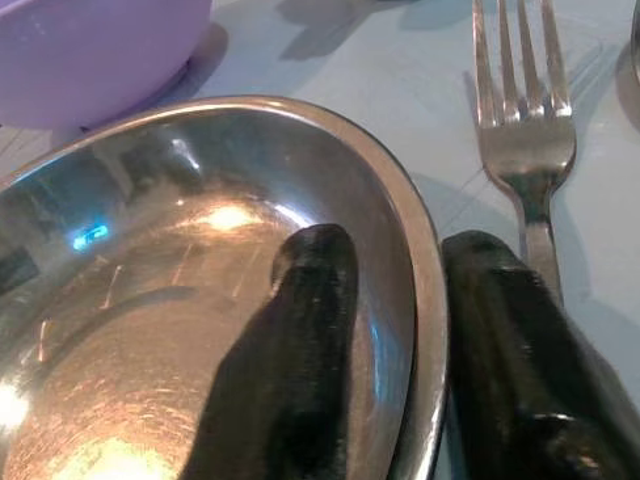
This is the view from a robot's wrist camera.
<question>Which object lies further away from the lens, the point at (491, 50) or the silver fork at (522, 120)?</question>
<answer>the point at (491, 50)</answer>
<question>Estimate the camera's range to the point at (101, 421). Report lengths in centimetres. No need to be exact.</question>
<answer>roughly 13 cm</answer>
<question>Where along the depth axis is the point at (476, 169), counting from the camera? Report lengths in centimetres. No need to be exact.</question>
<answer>roughly 13 cm</answer>
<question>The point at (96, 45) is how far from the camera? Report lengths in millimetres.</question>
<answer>roughly 190 mm</answer>
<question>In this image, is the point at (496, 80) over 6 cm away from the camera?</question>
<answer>yes</answer>
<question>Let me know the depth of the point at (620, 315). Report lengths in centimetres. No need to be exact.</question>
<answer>roughly 9 cm</answer>
